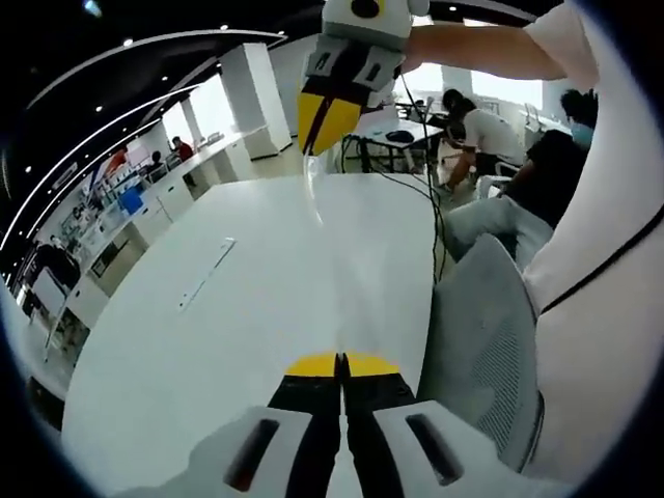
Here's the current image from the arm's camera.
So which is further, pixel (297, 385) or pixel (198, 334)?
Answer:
My answer is pixel (198, 334).
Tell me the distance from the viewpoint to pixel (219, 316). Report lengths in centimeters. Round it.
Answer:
Approximately 44cm.
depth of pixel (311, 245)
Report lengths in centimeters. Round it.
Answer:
Close to 56cm.
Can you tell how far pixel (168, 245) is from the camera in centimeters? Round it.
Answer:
It's about 74cm away.
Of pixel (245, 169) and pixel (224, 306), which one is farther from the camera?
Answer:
Pixel (245, 169) sits farther back.
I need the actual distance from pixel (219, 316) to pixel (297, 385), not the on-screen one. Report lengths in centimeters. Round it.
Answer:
Straight line: 46cm.
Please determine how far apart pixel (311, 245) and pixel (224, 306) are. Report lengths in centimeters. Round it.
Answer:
About 27cm, straight-line.
